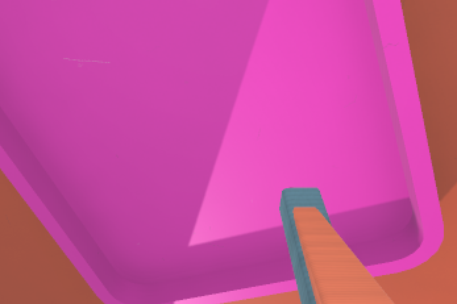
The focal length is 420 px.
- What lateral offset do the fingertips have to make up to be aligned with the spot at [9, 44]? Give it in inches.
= 1.8 to the left
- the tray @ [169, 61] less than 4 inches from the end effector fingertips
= yes
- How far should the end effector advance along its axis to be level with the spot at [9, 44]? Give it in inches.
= 2.2
